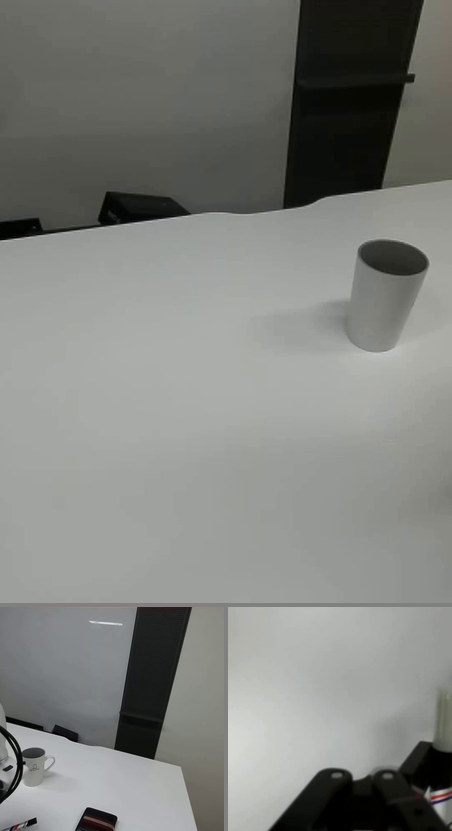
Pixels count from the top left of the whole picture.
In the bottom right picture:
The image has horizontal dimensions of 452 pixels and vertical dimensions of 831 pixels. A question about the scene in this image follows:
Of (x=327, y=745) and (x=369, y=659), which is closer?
(x=369, y=659)

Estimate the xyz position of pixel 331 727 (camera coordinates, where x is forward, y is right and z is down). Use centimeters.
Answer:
(20.2, -0.5, 0.5)

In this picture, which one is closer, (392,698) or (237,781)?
(392,698)

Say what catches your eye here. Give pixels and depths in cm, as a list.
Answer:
- worktop (306, 670): 19.3 cm
- marker (449, 722): 15.1 cm

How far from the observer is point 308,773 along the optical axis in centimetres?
21.6

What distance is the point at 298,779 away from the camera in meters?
0.220

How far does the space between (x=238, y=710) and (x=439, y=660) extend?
123mm

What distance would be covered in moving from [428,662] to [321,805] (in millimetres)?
105

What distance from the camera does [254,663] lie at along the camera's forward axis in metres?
0.198

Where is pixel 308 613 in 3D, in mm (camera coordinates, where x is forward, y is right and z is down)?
(182, -16, -56)

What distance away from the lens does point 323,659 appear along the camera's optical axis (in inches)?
7.43

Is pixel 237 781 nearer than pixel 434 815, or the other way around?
pixel 434 815

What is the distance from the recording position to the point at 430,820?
90mm

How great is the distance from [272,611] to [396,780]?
0.387 ft

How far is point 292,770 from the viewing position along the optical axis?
218mm

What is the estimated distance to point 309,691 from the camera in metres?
0.197

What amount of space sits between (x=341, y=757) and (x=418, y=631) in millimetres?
88

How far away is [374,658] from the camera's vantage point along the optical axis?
0.182 m
